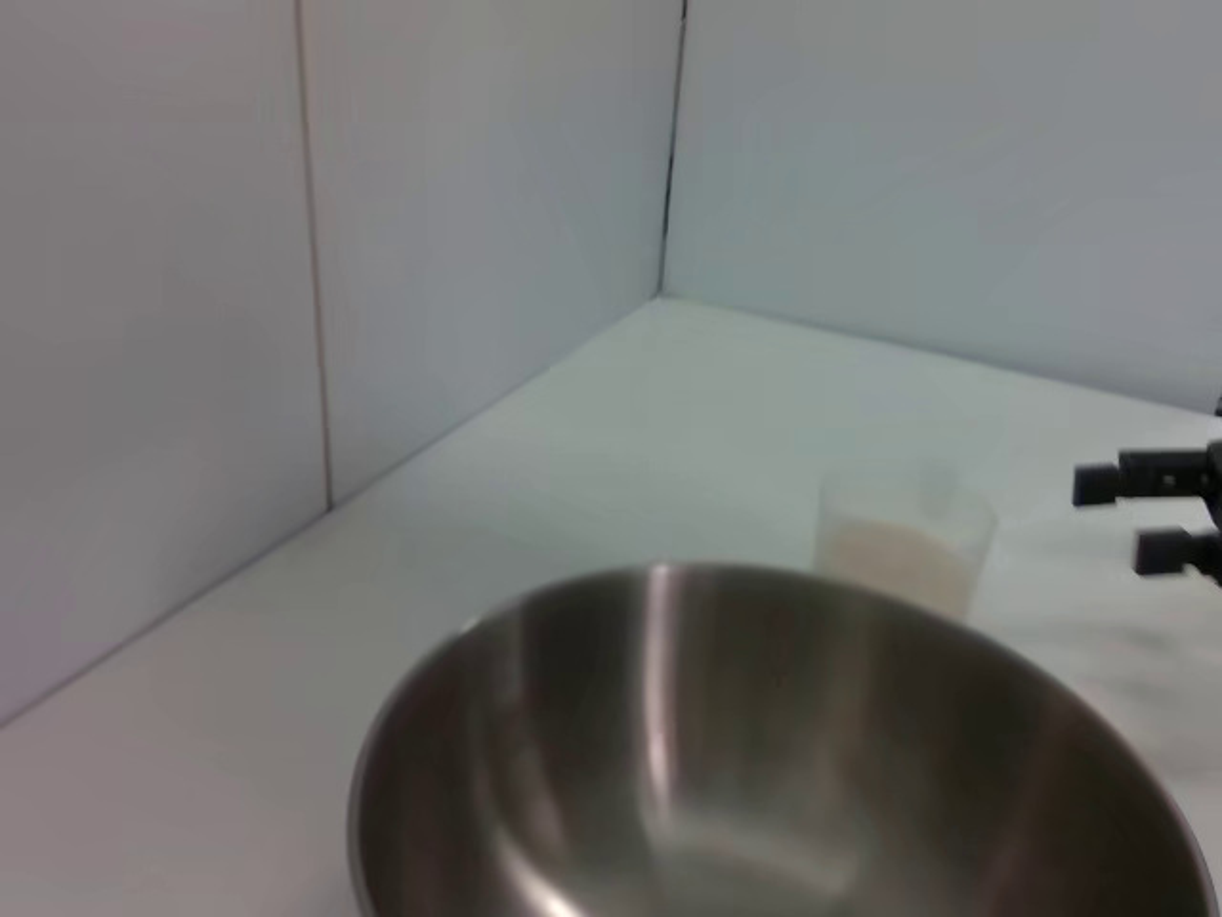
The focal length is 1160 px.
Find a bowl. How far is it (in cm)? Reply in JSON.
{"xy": [766, 765], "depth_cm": 41.3}
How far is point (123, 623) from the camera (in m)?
0.483
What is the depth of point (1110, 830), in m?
0.331
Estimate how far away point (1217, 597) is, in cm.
56.4
